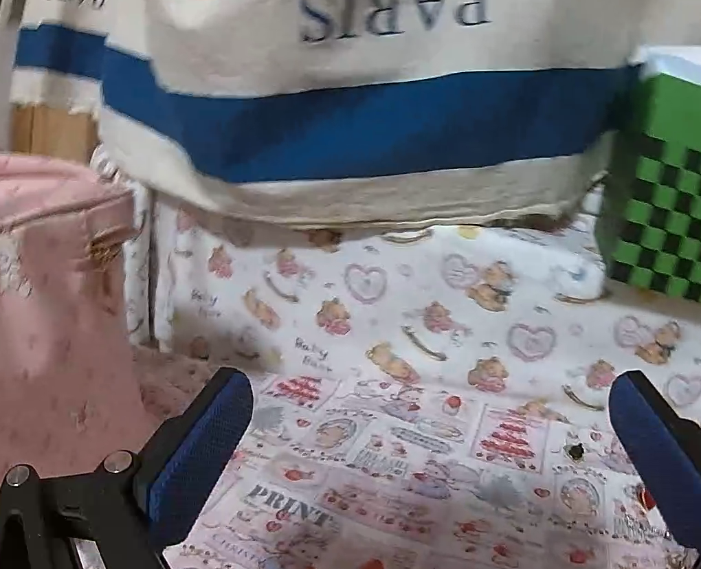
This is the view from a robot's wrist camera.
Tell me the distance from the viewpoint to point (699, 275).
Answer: 19.6 centimeters from the camera.
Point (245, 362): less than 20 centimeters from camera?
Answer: Nope.
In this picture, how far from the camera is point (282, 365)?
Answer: Close to 39.5 centimeters.
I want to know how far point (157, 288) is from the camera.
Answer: It's 45.3 centimeters away.
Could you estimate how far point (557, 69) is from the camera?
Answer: About 22.4 centimeters.
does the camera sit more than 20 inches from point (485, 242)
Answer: Nope.
